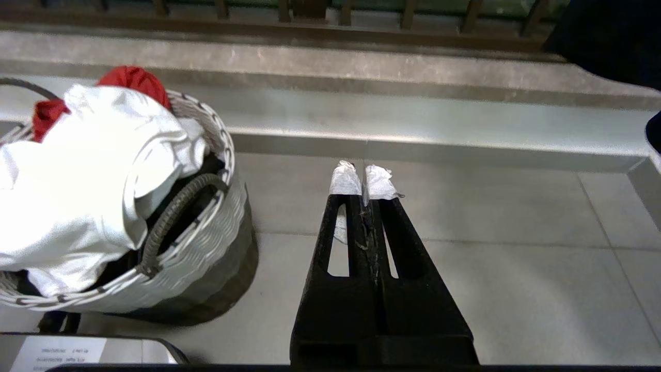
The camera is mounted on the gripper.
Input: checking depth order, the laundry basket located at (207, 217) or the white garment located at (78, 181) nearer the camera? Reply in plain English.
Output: I'd say the white garment.
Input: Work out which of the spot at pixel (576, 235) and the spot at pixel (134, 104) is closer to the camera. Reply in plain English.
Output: That's the spot at pixel (134, 104).
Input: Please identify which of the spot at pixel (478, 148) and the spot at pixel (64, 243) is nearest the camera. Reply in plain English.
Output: It looks like the spot at pixel (64, 243) is nearer.
